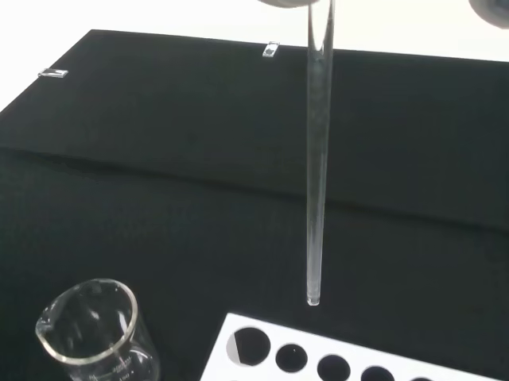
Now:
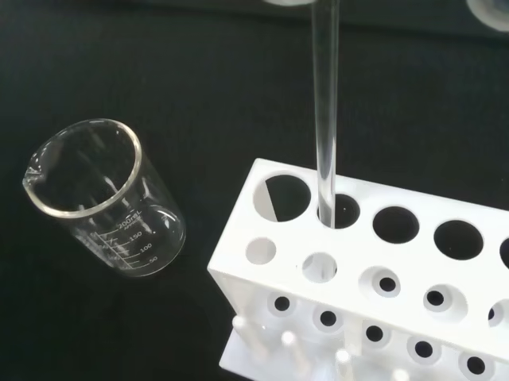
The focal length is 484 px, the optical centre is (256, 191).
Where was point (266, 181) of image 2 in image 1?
[235, 332]
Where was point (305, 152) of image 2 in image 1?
[263, 300]
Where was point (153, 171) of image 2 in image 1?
[142, 322]
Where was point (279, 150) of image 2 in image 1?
[241, 298]
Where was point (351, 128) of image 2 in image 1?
[299, 280]
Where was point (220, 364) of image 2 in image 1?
out of view
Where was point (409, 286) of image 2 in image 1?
out of view
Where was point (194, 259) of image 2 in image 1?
out of view
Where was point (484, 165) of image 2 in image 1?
[402, 315]
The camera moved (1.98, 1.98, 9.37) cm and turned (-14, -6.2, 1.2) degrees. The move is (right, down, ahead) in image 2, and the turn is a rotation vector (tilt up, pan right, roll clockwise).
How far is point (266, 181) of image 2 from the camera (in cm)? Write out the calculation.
Same point in image 1: (235, 332)
Lens distortion: small
Without the rotation = (235, 332) rotated by (14, 6.2, -1.2) degrees = (289, 210)
Parallax in y = 210 − 181 = 29 px
Pixels from centre = 210 − 191 = 19 px
Depth = (focal length × move down − pixels from centre × move ahead) ÷ parallax = (484 × 1.98 − 19 × 9.37) ÷ 29 = (958.32 − 178.03) ÷ 29 = 780.29 ÷ 29 = 26.9 cm
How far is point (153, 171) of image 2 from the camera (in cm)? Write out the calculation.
Same point in image 1: (142, 322)
Lens distortion: small
Without the rotation = (142, 322) rotated by (14, 6.2, -1.2) degrees = (201, 201)
Parallax in x = 201 − 153 = 48 px
Pixels from centre = 201 − 256 = -55 px
Depth = (focal length × move right − pixels from centre × move ahead) ÷ parallax = (484 × 1.98 − (-55) × 9.37) ÷ 48 = (958.32 − (-515.35)) ÷ 48 = 1473.67 ÷ 48 = 30.7 cm
